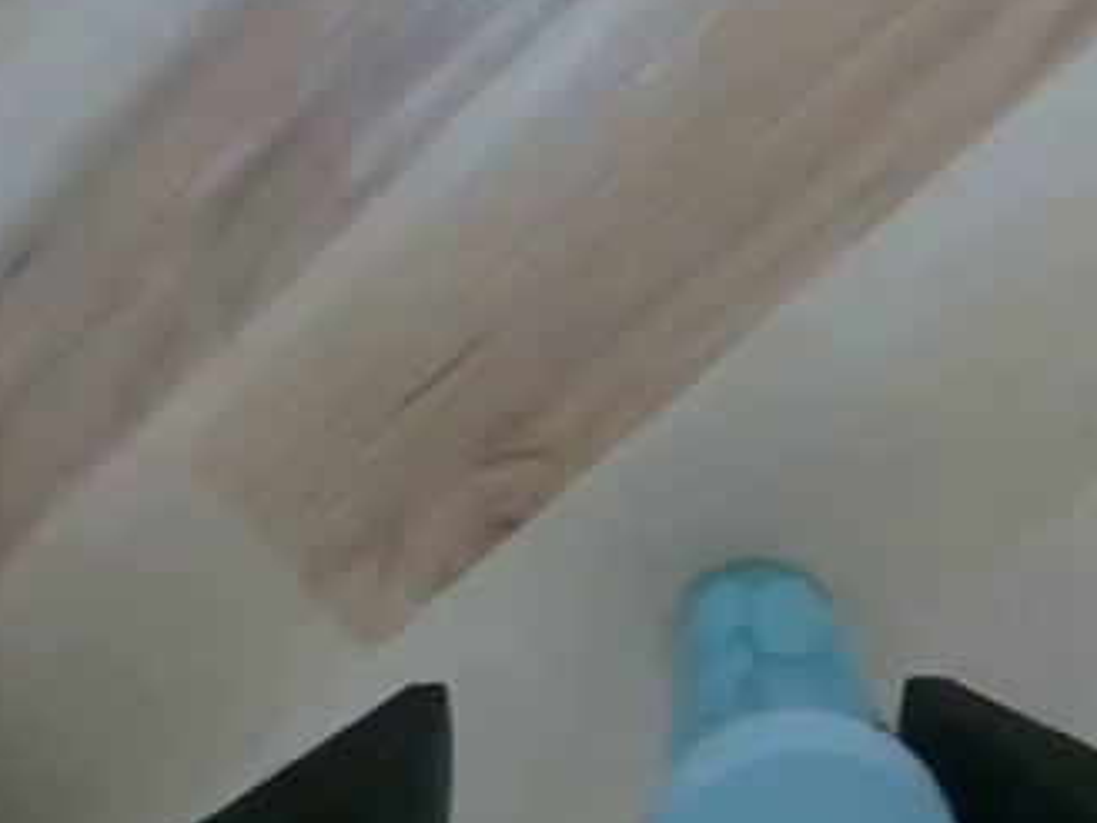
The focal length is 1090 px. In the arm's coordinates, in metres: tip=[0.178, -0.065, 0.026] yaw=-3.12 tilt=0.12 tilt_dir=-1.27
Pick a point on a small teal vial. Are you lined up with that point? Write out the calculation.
Small teal vial: pixel (794, 807)
Where the gripper would land: (675, 731)
Offset right in the image ≈ 0.009 m
Offset up in the image ≈ 0.003 m
Image right, in the arm's axes = (cos(yaw), sin(yaw)) = (cos(-3.12), sin(-3.12)) = (-1.000, -0.022)
Image up, in the arm's axes = (-sin(yaw), cos(yaw)) = (0.022, -1.000)
Move = offset right × image right + offset up × image up = 0.009 × (-1.000, -0.022) + 0.003 × (0.022, -1.000) = (-0.009, -0.003) m
Goal = tip + move = (0.178, -0.065) + (-0.009, -0.003) = (0.169, -0.068) m
Length of the move = √((-0.009)² + (-0.003)²) = 0.009 m
Lined up (within 0.02 m)? 0.009 < 0.02, so yes
